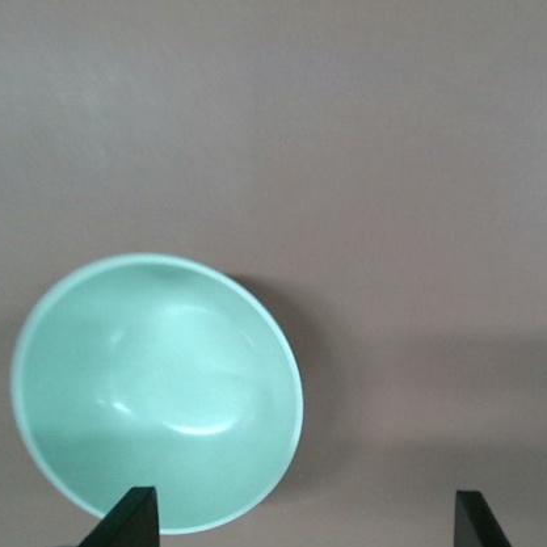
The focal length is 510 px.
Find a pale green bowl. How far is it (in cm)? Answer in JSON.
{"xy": [155, 377], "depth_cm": 28.5}
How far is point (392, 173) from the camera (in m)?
0.27
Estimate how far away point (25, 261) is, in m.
0.28
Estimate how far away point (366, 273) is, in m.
0.28
